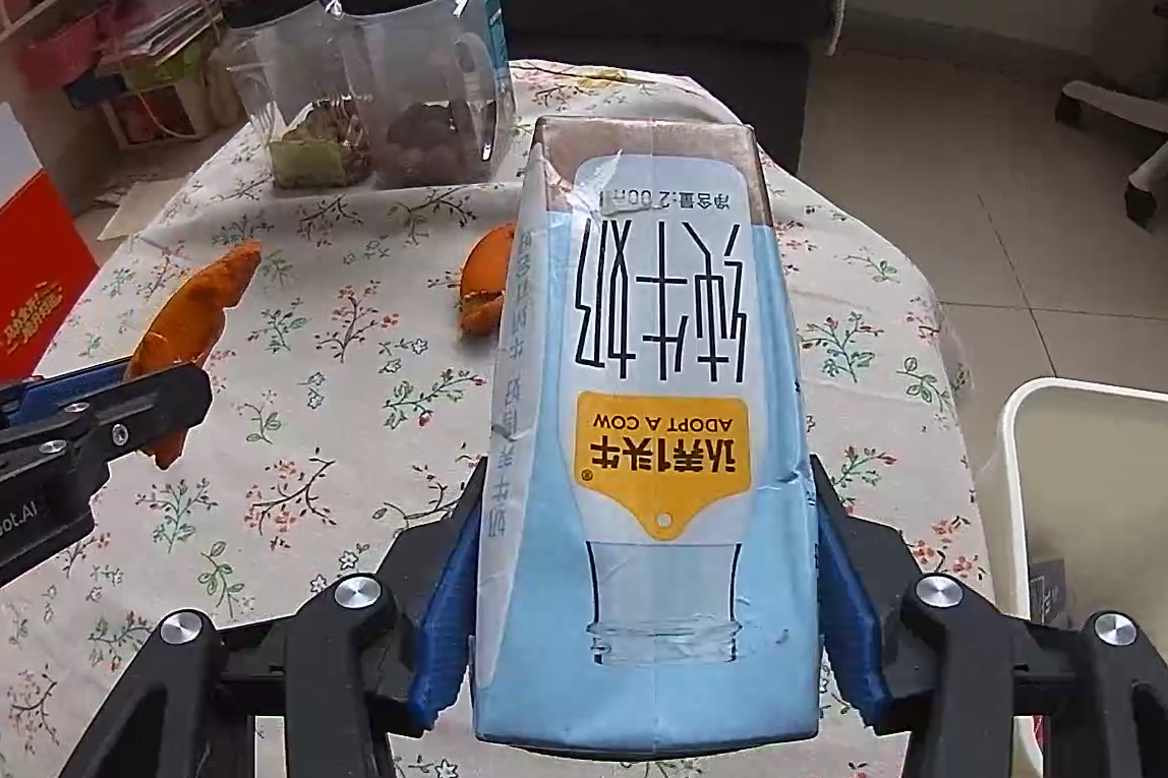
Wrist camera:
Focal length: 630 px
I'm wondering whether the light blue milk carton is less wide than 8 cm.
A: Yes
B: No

A: Yes

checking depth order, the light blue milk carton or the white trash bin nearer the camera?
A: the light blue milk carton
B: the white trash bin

A: the light blue milk carton

